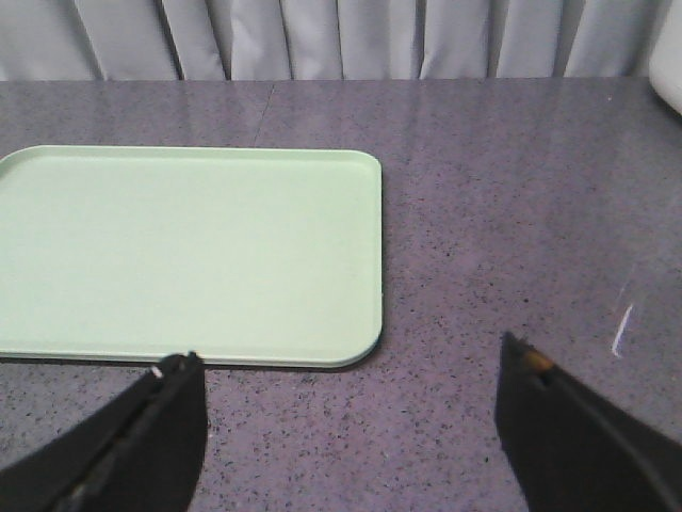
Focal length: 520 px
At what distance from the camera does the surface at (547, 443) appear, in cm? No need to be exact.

That's 9 cm.

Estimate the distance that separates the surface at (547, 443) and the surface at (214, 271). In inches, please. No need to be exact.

Around 13 in.

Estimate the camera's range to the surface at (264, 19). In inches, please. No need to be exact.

Approximately 26 in.

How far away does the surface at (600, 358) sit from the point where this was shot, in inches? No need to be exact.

13 in.

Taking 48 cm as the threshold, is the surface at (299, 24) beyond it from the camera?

Yes.

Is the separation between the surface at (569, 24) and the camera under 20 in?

No.

